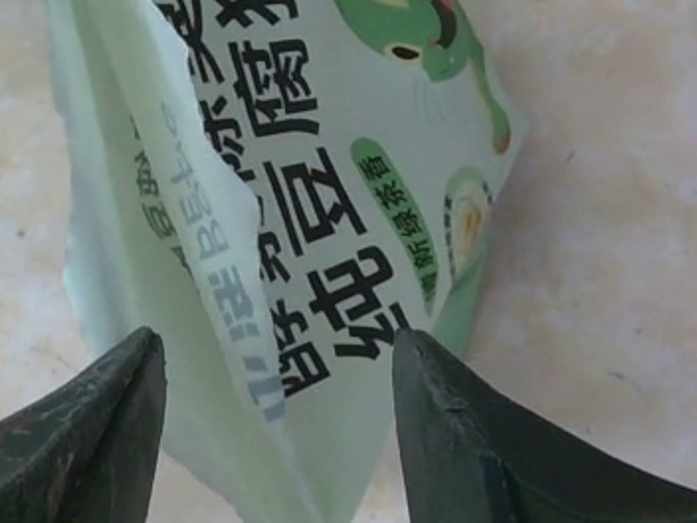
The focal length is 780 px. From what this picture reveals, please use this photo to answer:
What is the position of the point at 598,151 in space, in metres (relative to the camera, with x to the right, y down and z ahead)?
(0.113, -0.050, 0.358)

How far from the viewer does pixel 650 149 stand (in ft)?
1.165

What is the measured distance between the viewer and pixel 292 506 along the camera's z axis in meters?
0.166

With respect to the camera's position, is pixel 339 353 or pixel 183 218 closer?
pixel 183 218

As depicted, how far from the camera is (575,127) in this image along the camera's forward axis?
14.18 inches

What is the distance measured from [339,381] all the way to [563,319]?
18.3cm

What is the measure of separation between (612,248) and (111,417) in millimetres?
292

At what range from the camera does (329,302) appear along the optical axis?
8.10 inches

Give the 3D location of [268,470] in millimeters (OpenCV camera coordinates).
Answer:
(-17, 44, 163)

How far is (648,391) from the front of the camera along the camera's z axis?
348 millimetres

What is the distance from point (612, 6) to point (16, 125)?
0.302 meters

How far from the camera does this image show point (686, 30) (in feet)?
1.171

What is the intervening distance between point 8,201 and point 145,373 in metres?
0.306

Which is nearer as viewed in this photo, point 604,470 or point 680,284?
point 604,470

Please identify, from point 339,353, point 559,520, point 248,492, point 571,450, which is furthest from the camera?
point 339,353

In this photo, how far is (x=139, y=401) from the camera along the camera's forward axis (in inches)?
4.80

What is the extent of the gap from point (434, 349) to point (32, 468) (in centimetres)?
7.1

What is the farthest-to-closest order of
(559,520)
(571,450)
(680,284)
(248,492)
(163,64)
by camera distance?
1. (680,284)
2. (248,492)
3. (163,64)
4. (571,450)
5. (559,520)

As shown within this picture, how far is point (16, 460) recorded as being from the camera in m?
0.084

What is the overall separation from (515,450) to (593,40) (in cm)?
31.3

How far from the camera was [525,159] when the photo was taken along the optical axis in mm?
362

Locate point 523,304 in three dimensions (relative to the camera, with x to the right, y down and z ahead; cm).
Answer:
(7.9, 1.9, 35.7)

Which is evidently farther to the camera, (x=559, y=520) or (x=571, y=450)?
(x=571, y=450)
